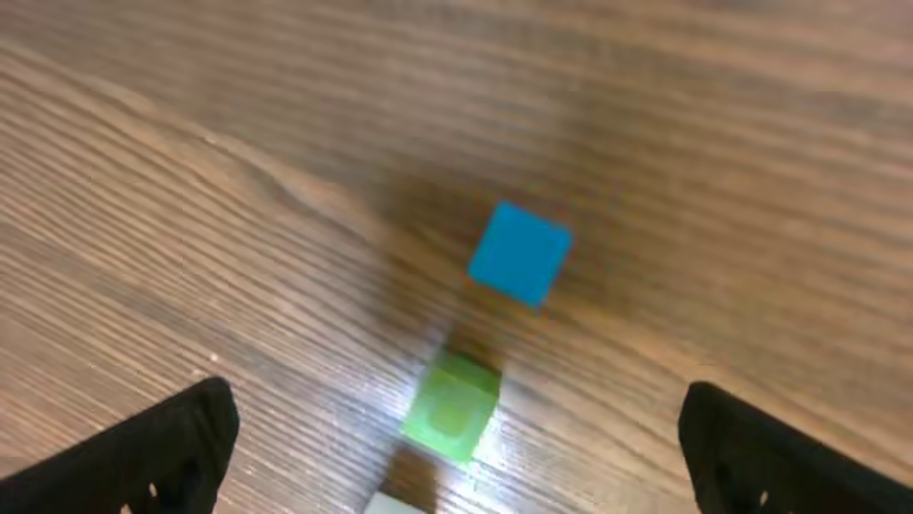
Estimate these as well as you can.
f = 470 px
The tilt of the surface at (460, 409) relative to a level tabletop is 3 degrees.
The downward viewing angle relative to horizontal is 84 degrees.
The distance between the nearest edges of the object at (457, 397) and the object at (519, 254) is 3.0 cm.
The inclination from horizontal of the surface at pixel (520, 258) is 4 degrees.
